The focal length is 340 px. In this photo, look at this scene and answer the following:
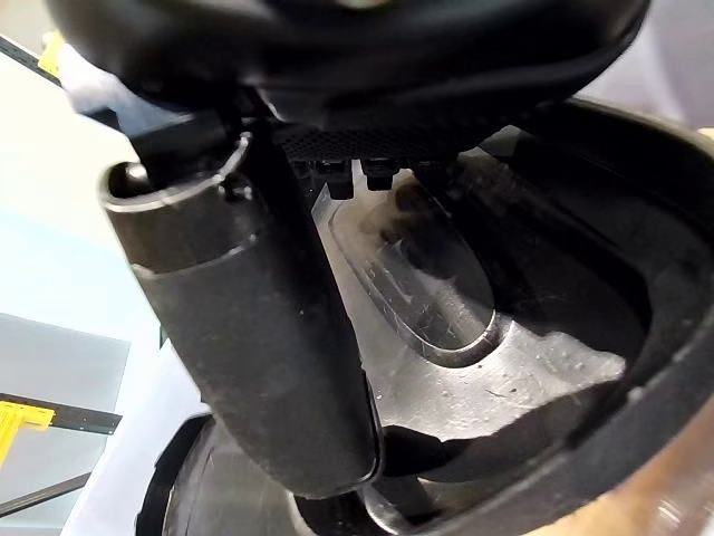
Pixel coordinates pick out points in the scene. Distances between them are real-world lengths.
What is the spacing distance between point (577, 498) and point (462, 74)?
91mm

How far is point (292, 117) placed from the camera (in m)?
0.061

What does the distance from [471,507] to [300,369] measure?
0.164ft

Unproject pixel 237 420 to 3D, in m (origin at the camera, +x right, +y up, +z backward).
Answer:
(-0.027, -0.033, -0.079)

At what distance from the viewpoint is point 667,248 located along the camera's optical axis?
0.084 m

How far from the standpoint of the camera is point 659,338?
0.242 feet

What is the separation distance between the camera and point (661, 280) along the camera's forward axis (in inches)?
3.31

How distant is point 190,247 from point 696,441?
0.517ft

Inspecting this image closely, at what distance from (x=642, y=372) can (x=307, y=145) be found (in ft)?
0.284

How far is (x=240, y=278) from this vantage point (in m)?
0.065

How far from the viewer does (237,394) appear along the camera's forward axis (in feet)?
0.252

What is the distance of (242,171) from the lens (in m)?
0.060

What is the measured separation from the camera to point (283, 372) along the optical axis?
7.6 cm

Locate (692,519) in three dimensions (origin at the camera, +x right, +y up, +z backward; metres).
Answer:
(0.111, -0.079, -0.105)

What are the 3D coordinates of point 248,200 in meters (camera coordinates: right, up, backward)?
(-0.019, 0.014, -0.062)

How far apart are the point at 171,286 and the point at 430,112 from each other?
0.187 feet

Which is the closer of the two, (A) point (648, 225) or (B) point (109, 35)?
(B) point (109, 35)

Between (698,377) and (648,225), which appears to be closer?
(698,377)

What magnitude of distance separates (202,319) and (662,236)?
0.112m

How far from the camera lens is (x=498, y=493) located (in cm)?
7.4
